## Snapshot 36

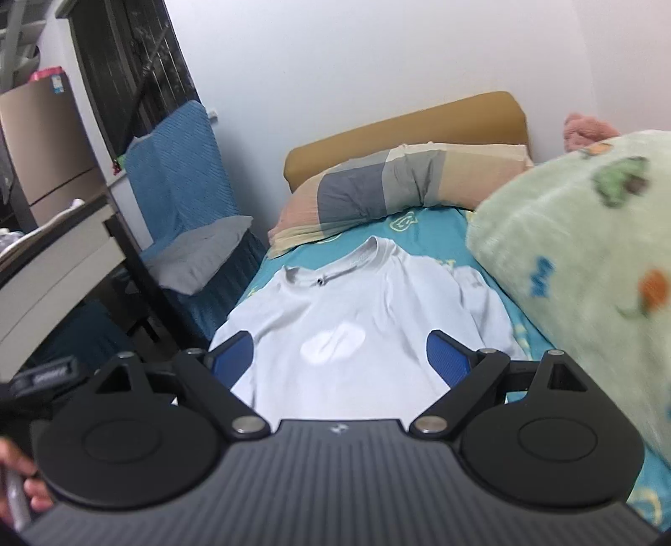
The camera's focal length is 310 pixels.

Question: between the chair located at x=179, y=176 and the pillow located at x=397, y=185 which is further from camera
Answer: chair

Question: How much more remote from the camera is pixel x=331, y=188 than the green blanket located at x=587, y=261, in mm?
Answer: 482

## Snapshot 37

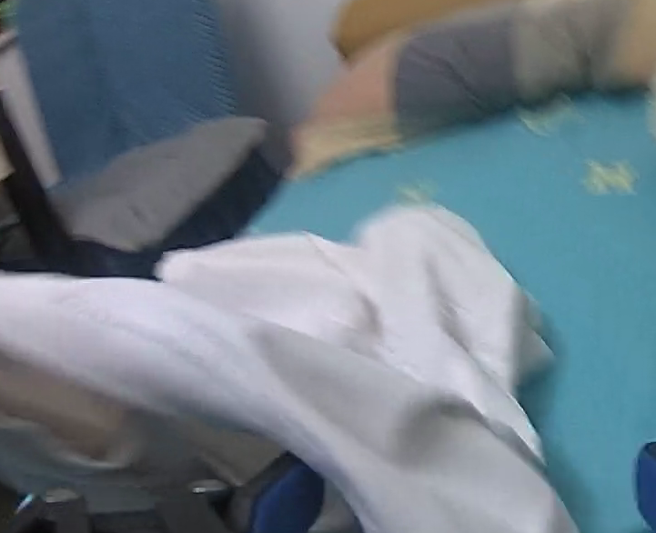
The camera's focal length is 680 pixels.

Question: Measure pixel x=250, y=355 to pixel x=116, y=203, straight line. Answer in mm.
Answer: 929

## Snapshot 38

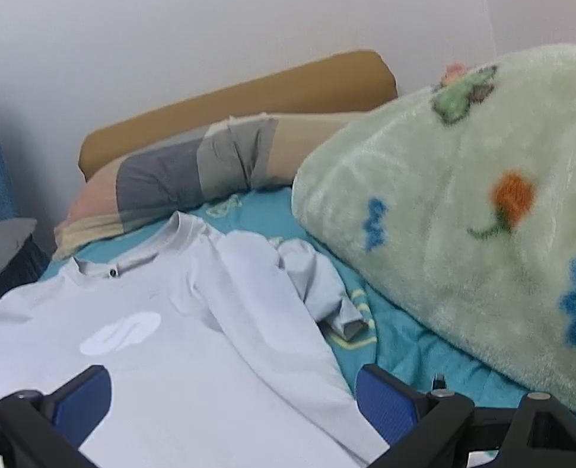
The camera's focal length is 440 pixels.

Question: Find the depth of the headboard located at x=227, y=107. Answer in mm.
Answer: 1022

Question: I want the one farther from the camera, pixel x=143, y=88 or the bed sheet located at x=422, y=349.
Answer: pixel x=143, y=88

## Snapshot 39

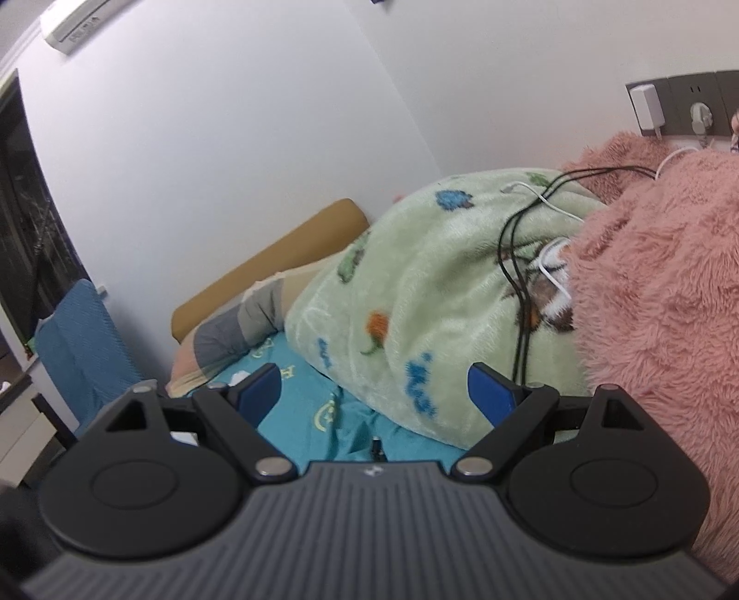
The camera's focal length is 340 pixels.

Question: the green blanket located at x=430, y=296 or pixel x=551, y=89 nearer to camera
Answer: green blanket located at x=430, y=296

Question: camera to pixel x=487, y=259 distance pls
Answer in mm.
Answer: 351

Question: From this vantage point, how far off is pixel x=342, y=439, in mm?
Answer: 421

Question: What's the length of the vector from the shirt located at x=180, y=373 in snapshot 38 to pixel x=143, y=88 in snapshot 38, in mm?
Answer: 969

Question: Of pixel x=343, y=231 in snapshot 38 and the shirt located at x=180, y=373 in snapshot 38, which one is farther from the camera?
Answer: pixel x=343, y=231 in snapshot 38

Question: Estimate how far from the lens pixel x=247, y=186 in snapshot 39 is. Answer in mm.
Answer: 1157

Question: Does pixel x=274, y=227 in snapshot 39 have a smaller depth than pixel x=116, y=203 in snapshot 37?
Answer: no

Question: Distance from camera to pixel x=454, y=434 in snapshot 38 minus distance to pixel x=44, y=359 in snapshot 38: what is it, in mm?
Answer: -328

